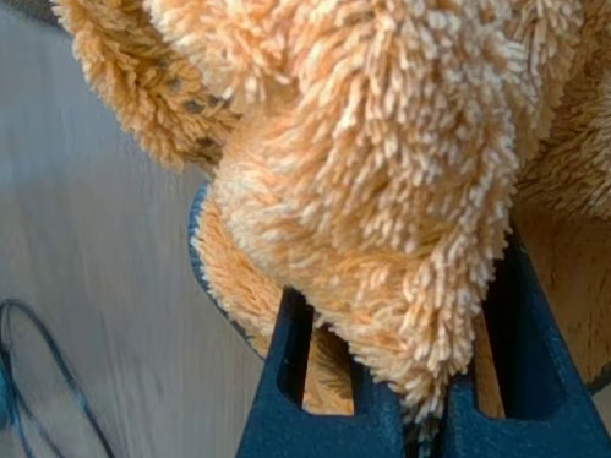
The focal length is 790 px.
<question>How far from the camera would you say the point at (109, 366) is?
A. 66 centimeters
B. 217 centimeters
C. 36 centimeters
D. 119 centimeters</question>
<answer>A. 66 centimeters</answer>
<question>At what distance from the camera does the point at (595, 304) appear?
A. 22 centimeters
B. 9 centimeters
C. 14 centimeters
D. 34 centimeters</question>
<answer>C. 14 centimeters</answer>
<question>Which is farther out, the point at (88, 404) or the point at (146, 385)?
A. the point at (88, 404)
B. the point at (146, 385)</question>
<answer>A. the point at (88, 404)</answer>
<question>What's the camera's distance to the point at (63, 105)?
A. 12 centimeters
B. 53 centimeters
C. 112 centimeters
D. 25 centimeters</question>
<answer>B. 53 centimeters</answer>
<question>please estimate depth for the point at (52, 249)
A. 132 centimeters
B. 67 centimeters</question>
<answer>B. 67 centimeters</answer>
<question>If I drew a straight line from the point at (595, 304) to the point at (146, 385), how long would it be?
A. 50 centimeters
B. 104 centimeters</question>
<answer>A. 50 centimeters</answer>
